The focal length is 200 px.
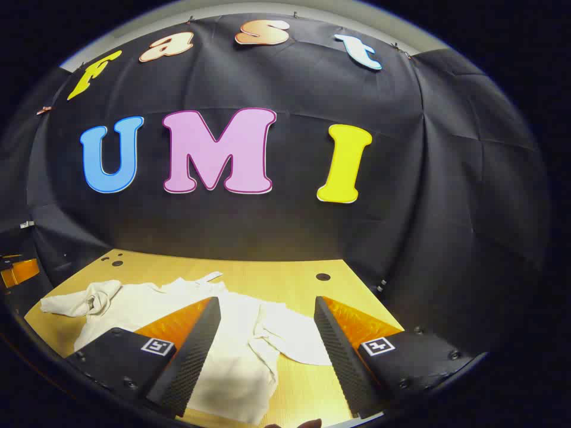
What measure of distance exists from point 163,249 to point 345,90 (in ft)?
3.279

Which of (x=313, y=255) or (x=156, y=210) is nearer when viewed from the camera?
(x=156, y=210)

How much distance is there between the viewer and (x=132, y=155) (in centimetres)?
46.8

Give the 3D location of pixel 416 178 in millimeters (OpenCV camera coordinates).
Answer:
(575, -177, 682)

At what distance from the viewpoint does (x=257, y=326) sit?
1.287 ft

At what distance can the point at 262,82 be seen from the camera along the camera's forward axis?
46.7 cm

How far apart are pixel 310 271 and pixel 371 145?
0.594 meters

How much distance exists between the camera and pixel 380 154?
637mm

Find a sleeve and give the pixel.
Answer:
(79,303)

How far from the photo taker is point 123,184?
50.1 centimetres

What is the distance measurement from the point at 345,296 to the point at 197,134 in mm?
753

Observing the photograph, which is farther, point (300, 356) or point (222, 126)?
point (222, 126)

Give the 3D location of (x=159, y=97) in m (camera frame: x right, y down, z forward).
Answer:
(-0.395, -0.442, 0.409)

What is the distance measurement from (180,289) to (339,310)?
567 millimetres

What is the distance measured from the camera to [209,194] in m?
0.604

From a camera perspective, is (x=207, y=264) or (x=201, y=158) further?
(x=207, y=264)

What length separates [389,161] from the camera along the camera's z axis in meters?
0.653

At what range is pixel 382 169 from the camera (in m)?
0.663
